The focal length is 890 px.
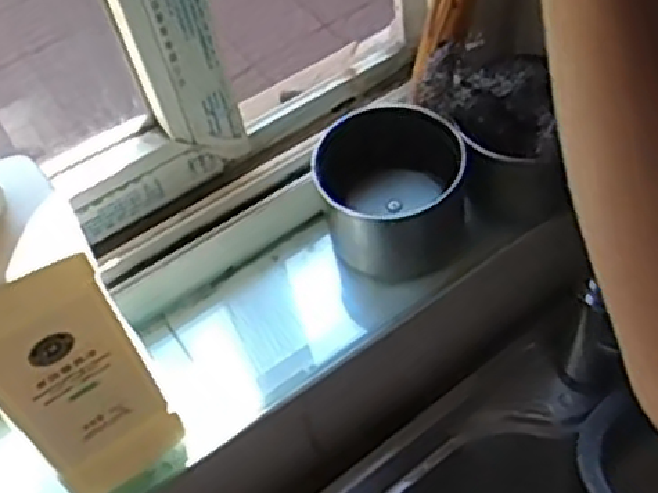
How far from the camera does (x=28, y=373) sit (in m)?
0.451

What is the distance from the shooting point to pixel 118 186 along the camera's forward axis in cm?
62.0

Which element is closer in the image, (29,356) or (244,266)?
(29,356)

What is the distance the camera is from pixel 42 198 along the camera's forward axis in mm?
426

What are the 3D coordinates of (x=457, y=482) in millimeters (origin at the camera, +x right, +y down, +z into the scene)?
(117, 211, 810)

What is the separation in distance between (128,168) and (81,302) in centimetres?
19.4

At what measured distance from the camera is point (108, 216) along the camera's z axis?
62.9cm

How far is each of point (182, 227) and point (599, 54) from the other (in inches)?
15.56

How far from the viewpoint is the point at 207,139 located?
2.081 ft

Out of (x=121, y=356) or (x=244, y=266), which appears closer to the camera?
(x=121, y=356)

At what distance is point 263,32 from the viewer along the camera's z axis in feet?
8.609

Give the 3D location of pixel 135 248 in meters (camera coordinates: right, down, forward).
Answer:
(-0.132, 0.000, 0.625)

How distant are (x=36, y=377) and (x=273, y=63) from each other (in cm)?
222.0

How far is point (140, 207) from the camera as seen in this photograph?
2.092 ft

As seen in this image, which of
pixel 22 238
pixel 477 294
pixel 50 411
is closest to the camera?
pixel 22 238

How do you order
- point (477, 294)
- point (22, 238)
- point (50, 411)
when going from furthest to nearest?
point (477, 294), point (50, 411), point (22, 238)

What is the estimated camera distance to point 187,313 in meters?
0.649

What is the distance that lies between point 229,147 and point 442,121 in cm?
15.7

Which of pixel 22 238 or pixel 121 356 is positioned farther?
pixel 121 356

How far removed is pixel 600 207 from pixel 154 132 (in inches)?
15.31

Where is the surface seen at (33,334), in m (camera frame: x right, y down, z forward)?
(-0.139, 0.041, 0.438)

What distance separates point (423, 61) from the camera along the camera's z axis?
0.602 m

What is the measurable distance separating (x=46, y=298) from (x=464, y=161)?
290 mm
